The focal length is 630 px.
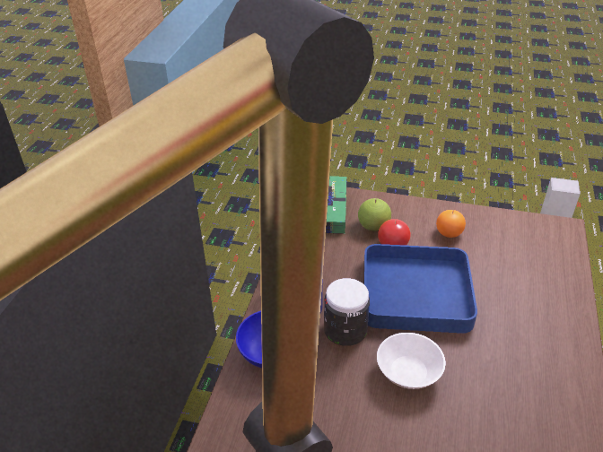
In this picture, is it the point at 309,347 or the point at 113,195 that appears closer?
the point at 113,195

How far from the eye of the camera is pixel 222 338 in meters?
2.160

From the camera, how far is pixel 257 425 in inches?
36.56

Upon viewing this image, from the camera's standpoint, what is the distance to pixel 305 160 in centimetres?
59.9

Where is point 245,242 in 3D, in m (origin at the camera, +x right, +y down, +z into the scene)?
(-0.225, 0.067, 2.536)

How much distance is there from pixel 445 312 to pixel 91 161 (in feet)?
3.106

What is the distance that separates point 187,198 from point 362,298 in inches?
28.58

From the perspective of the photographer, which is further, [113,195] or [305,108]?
[305,108]

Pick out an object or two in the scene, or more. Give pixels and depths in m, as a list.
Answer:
- tray [419,288]: 1.338 m
- bowl [411,360]: 1.192 m
- box [336,205]: 1.503 m
- jar [346,312]: 1.162 m

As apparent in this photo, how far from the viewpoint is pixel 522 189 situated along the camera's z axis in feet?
9.127

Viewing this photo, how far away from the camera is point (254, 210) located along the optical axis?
2.694 meters

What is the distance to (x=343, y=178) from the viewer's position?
1588 millimetres

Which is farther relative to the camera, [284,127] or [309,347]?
[309,347]

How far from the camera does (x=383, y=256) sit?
1411 mm

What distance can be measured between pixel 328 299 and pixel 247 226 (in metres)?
1.471

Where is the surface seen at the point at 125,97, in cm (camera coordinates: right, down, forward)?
(-71.1, -51.9, 253.8)

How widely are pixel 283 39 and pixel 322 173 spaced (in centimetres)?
15.2

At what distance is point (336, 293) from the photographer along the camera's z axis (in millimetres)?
1183
